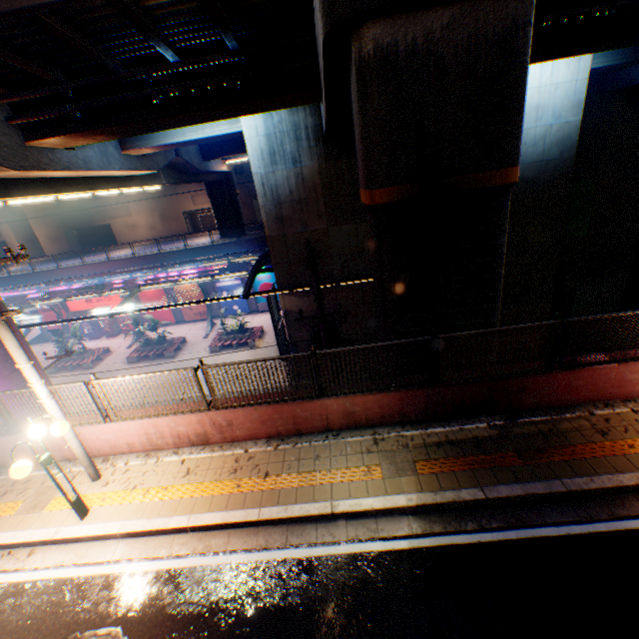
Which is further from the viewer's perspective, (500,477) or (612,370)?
(612,370)

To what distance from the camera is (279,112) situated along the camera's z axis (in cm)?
1439

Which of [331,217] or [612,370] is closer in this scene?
[612,370]

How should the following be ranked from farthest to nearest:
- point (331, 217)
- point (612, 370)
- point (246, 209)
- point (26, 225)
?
point (26, 225) > point (246, 209) > point (331, 217) > point (612, 370)

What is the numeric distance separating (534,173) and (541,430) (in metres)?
13.9

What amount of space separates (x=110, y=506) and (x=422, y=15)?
11204 millimetres

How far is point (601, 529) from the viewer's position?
5.13 m

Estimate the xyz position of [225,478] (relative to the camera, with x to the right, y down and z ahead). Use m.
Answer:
(-2.03, 3.42, 6.87)

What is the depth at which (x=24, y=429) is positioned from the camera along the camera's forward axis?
760cm

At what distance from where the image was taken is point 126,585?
5.44 meters

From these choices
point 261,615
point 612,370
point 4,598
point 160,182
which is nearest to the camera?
point 261,615

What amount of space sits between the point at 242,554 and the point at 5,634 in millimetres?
3754

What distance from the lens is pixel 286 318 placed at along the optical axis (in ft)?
60.6

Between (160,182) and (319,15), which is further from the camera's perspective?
(160,182)

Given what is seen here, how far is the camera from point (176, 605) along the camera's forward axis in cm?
507

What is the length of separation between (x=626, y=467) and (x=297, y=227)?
1467 centimetres

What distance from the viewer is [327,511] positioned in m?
5.86

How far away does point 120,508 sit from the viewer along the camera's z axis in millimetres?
6590

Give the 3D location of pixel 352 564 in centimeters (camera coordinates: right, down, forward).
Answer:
(55, 400, 521)

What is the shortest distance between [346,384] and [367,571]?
3219 millimetres

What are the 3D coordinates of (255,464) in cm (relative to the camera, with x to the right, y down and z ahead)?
(-143, 322, 709)

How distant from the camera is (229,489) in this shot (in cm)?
661

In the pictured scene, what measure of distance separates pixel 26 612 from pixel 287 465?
4.77 metres
